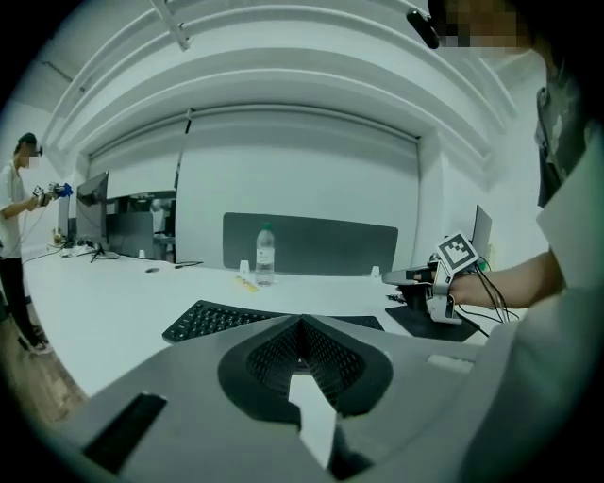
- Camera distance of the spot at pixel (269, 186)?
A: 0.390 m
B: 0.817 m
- B
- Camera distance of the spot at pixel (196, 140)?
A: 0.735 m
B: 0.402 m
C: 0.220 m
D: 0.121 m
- A
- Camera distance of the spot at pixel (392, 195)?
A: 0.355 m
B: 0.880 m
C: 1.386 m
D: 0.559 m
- B
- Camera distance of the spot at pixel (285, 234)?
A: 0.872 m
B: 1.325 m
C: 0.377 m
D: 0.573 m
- D
